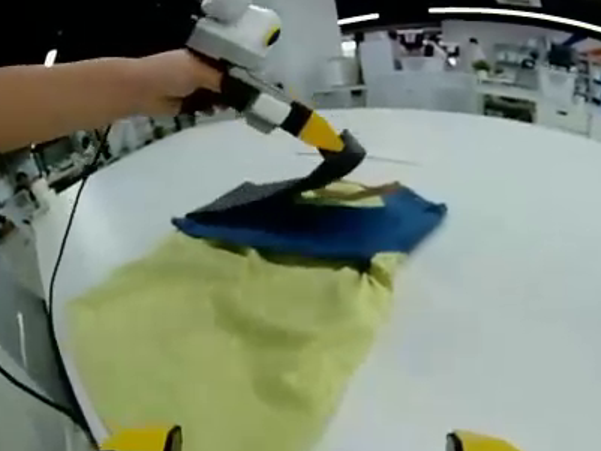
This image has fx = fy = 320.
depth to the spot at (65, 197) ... 121.0 centimeters
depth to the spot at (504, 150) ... 54.1 centimeters
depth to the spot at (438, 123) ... 79.3 centimeters
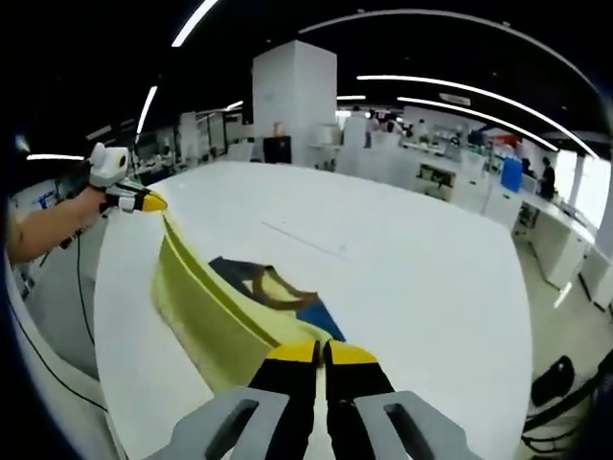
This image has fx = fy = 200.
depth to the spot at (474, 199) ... 156.2 centimeters
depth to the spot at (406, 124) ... 474.4 centimeters
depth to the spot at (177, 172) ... 423.4 centimeters
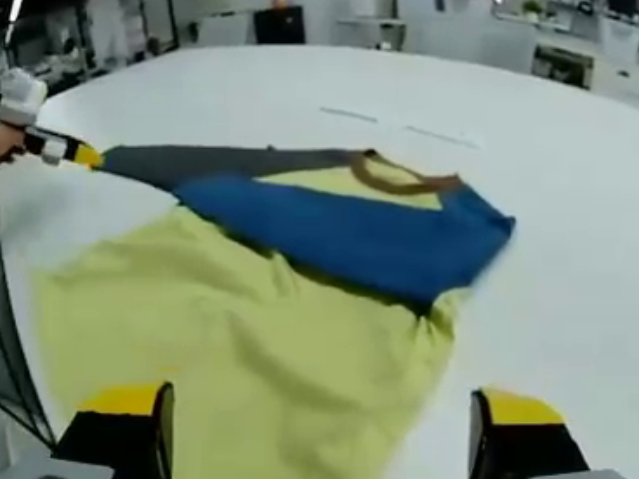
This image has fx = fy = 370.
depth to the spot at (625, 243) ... 28.2 centimeters
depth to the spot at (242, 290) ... 28.2 centimeters
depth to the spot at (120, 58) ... 454.9 centimeters
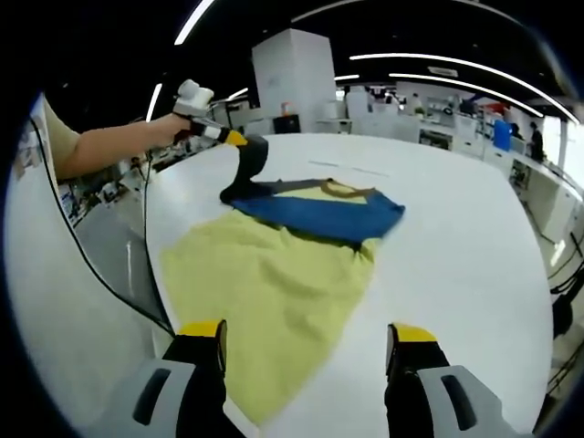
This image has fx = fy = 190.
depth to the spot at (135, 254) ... 47.7 centimeters
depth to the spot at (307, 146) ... 87.4 centimeters
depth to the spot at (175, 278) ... 25.9 centimeters
